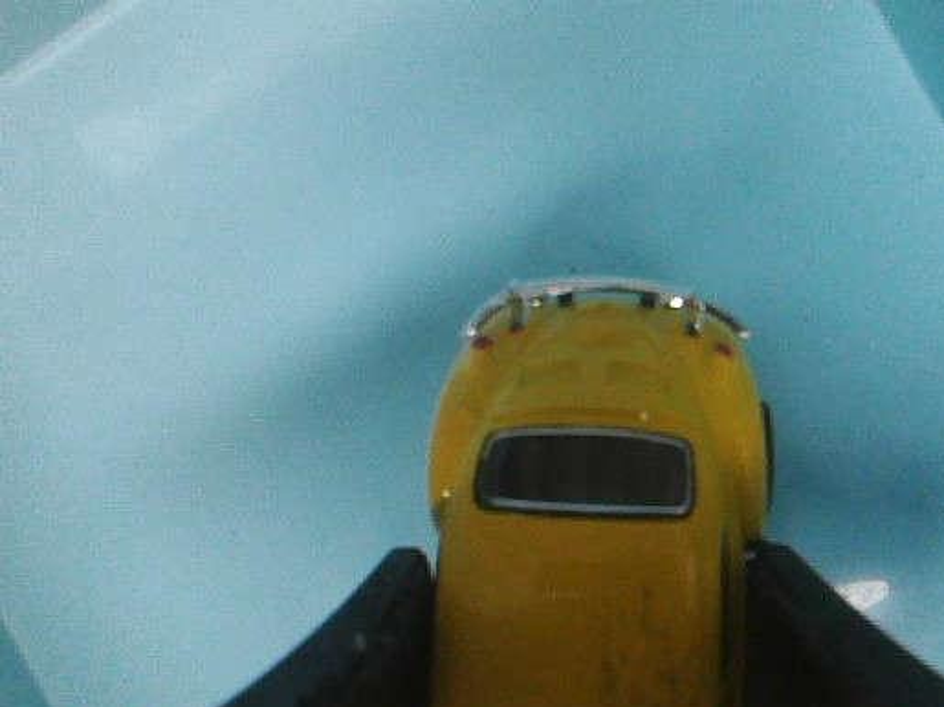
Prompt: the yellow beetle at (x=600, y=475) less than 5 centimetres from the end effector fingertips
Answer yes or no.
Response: Yes

